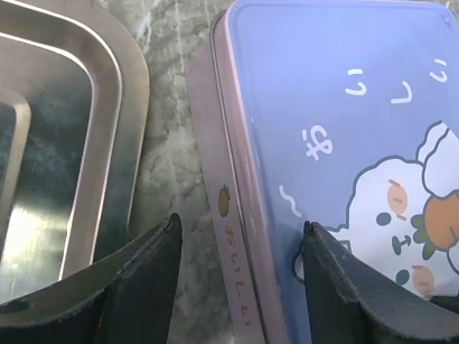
Measured along the approach axis, the fingertips are short of the steel tray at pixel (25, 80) by 5.3cm.
Measured against the claw, the steel tray lies left.
